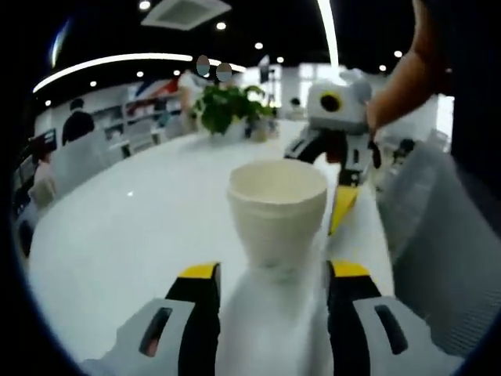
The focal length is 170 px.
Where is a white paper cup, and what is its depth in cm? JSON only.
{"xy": [284, 233], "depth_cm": 10.4}
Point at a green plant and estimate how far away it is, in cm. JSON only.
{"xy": [220, 105], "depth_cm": 58.7}
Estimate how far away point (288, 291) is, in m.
0.152
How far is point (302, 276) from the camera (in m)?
0.167
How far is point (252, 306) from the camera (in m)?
0.136
